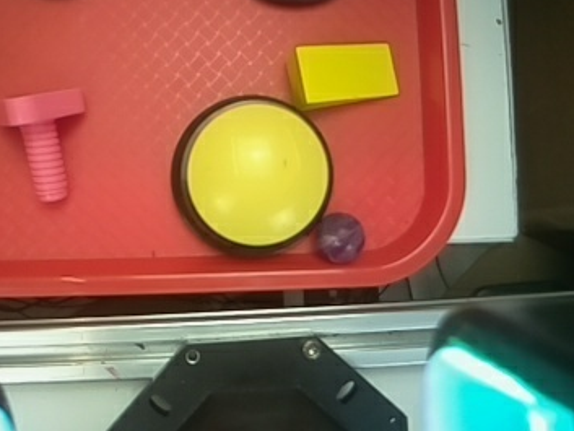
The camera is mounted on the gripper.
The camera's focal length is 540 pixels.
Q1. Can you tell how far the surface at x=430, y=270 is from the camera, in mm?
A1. Roughly 318 mm.

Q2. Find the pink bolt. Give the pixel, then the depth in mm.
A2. x=46, y=140, 264 mm

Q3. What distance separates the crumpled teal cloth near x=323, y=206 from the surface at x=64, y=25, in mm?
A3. Not found.

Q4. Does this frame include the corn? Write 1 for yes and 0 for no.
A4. 0

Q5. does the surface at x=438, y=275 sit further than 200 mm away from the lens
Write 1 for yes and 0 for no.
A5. 1

